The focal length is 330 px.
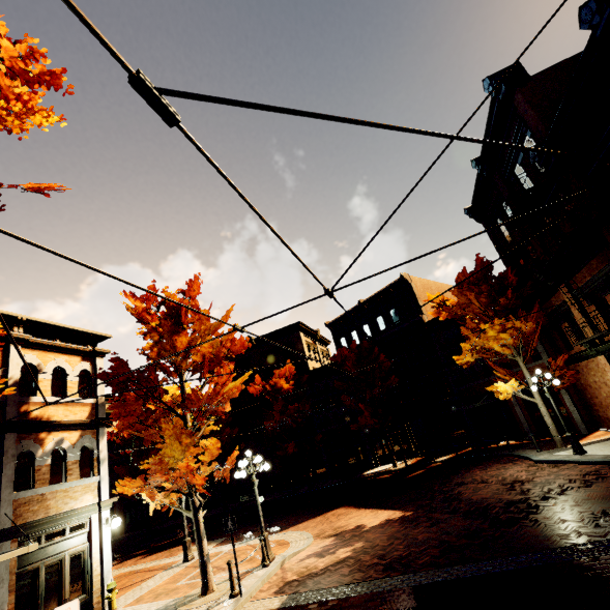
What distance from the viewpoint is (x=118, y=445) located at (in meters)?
35.6

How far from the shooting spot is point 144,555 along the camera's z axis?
19.6 m

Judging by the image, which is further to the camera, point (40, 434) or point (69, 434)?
point (69, 434)

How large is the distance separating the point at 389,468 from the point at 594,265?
63.3 feet

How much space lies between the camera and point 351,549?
34.6ft

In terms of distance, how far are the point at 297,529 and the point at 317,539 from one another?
2.85 m

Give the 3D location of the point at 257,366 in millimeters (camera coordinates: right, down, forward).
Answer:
(-5009, 6474, 34852)

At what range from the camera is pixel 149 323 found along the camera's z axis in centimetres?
1235

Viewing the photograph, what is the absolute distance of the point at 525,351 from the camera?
18.1 meters

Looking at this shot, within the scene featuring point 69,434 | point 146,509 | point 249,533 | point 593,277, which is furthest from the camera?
point 146,509

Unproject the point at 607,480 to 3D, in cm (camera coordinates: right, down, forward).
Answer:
(955, 553, 1008)

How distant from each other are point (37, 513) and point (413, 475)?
18.6 metres

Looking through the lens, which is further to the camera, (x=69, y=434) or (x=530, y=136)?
(x=530, y=136)

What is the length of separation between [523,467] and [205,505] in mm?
29133

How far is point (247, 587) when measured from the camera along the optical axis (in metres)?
9.50

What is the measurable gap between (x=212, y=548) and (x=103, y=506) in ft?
22.3

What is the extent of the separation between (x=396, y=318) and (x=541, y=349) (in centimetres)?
1177

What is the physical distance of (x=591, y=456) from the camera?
12.7 meters

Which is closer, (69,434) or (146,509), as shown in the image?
(69,434)

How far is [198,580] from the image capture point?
11478 millimetres

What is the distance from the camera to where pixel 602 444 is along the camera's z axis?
45.6ft

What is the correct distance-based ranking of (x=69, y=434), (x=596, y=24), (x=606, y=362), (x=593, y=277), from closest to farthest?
(x=596, y=24) < (x=69, y=434) < (x=593, y=277) < (x=606, y=362)

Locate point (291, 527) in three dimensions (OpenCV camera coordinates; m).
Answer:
(-0.66, 10.93, 15.94)
